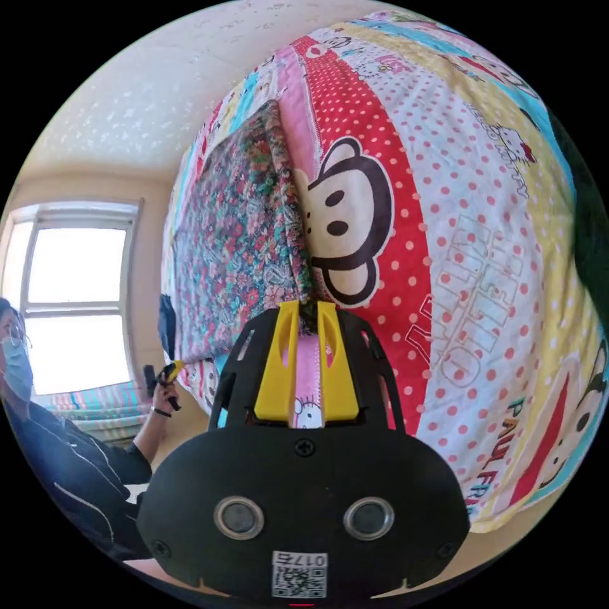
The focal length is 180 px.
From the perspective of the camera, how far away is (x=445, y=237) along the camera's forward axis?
102 mm

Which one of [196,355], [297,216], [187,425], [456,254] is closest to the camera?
[456,254]

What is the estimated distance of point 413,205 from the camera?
11.3 cm

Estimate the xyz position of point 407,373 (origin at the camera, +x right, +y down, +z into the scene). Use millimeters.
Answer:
(80, 49, 120)

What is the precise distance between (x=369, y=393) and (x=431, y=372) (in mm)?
82

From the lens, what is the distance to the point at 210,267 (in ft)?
1.044

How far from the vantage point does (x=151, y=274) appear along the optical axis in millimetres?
1075

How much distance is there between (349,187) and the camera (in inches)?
5.91

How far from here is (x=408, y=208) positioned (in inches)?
4.60

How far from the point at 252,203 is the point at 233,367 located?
231 millimetres

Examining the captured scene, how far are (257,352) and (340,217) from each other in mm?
149

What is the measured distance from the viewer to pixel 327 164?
16.5 cm

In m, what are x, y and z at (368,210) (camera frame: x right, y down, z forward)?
(0.058, -0.092, 0.140)

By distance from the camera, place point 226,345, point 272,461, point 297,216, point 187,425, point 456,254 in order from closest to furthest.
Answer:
1. point 272,461
2. point 456,254
3. point 297,216
4. point 226,345
5. point 187,425

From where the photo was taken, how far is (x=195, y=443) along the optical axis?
0.138 feet

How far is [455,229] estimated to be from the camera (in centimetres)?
9.6

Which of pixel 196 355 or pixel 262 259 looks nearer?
pixel 262 259

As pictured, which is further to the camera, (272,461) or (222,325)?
(222,325)

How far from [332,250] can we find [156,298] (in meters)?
1.527

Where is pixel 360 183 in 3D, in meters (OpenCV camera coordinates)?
(0.054, -0.124, 0.142)

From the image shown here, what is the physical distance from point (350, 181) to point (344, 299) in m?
0.122

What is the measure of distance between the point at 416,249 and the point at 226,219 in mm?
295
